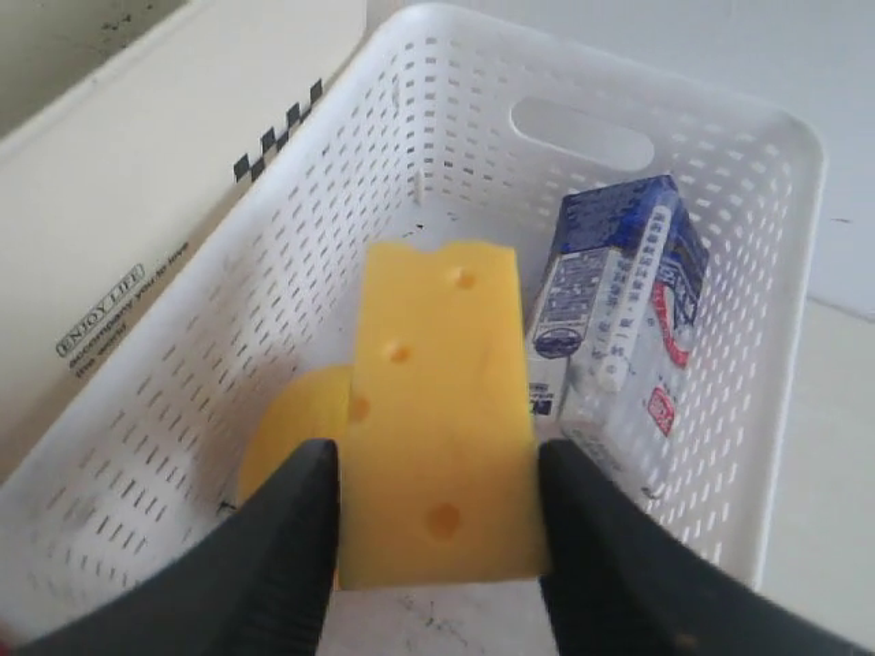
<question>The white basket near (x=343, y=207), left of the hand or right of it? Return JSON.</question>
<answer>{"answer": "left"}</answer>
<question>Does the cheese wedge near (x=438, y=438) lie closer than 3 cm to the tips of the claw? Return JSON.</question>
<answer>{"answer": true}</answer>
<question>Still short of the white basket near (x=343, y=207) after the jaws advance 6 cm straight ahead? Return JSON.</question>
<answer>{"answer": true}</answer>
